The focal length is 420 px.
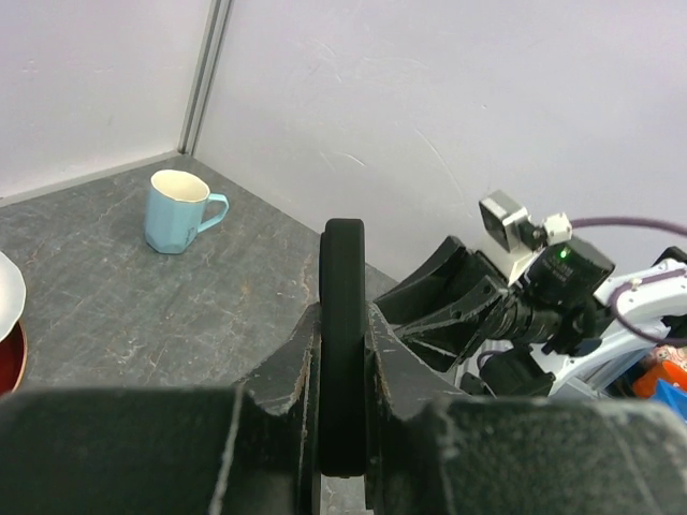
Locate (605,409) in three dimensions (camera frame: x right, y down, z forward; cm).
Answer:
(2.0, 1.2, 3.3)

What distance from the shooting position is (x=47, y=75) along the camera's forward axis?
1.916ft

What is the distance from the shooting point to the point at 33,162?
63.4cm

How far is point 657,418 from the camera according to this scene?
0.108 ft

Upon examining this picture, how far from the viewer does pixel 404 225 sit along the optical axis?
2.840ft

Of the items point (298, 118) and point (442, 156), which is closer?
point (442, 156)

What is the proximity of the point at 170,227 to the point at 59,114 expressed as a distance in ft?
0.820

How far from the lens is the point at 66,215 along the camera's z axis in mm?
626

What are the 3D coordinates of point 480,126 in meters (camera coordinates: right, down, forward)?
(0.233, -0.237, 0.747)

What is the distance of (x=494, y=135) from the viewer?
29.35 inches

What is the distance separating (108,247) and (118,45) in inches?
12.77

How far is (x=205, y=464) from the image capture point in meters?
0.033

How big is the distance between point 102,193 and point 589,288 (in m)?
0.722

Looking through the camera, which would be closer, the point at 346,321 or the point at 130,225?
the point at 346,321

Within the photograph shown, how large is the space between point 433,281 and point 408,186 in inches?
18.46

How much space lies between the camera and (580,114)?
69.2 centimetres
